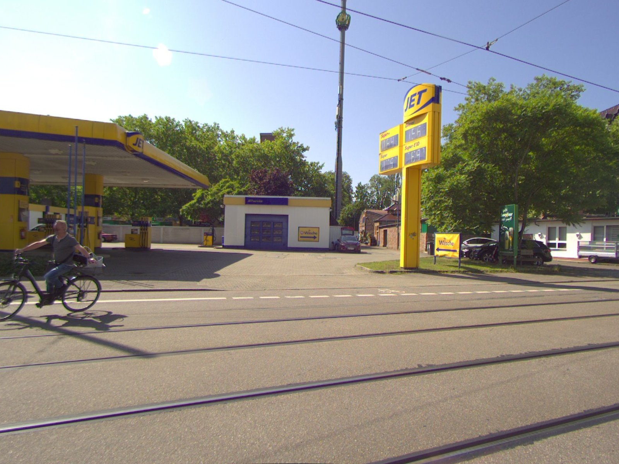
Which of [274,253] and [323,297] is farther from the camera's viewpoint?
[274,253]

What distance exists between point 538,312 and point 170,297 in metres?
8.01

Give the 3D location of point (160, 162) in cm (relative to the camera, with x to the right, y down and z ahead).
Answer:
(-795, -356, 2006)

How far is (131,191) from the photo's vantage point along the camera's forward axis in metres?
55.1

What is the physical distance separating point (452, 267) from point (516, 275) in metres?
2.64

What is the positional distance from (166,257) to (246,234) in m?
14.8

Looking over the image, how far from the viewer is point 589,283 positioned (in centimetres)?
1429

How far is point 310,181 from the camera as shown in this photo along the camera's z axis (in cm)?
5712

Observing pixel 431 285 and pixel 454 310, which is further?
pixel 431 285

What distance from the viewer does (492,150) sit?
25439 millimetres

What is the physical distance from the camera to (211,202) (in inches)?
1683

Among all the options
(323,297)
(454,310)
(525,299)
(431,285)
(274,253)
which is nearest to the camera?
(454,310)

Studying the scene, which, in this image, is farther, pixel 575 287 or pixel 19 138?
pixel 19 138

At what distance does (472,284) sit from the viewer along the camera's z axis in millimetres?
13353

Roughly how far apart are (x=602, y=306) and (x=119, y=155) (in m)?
18.9

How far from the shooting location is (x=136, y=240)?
80.4 feet

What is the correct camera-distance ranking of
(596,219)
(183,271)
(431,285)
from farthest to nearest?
(596,219)
(183,271)
(431,285)

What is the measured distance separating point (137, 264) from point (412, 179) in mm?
12663

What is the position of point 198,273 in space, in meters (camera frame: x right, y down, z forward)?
(-3.99, 1.43, 13.48)

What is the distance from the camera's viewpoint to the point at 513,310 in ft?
27.1

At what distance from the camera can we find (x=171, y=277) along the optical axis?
40.0 ft

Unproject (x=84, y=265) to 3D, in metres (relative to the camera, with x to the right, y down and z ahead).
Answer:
(-4.20, 0.60, 6.97)

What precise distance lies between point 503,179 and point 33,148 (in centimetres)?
2824
